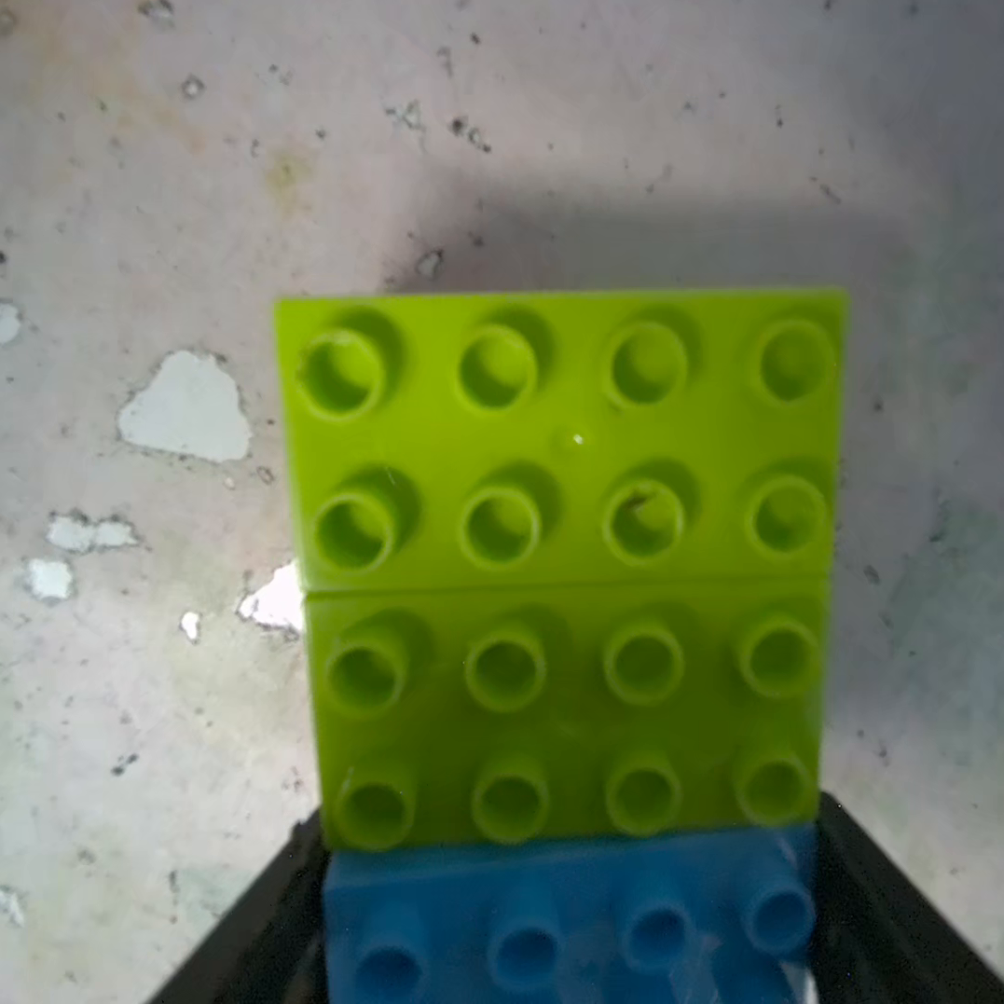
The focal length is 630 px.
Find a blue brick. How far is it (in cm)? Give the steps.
Location: (665, 920)
Opposite edges: (327, 937), (814, 913)
Span in the image = √((814 - 327)² + (937 - 913)²) = 488 px
Real span ≈ 6.0 cm
Depth = focal length × real span / span in the image = 630 × 6.0 / 488 = 7.7 cm
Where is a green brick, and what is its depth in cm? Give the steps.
Location: (441, 768)
Opposite edges: (315, 723), (822, 705)
Span in the image = √((822 - 315)² + (723 - 705)²) = 507 px
Real span ≈ 6.2 cm
Depth = focal length × real span / span in the image = 630 × 6.2 / 507 = 7.7 cm
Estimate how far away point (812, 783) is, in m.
0.08
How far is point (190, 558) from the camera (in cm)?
11.1
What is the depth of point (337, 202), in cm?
10.4
